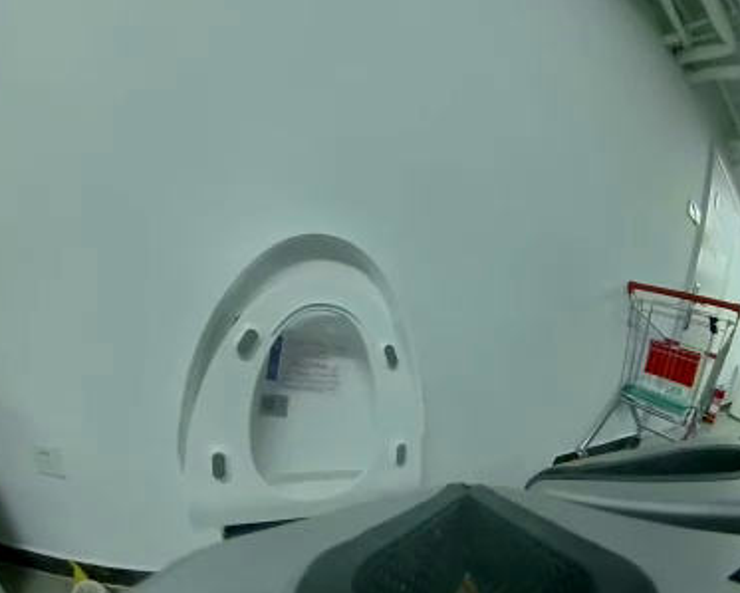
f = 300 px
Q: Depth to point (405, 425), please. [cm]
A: 55.5 centimeters.
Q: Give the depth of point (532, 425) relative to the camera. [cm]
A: 86.9 centimeters.
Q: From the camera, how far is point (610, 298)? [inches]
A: 35.6 inches.
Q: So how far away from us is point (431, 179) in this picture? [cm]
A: 67.6 centimeters.
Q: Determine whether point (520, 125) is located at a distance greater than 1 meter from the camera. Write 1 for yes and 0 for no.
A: 0
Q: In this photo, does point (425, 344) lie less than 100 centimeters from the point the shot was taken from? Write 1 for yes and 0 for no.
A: 1
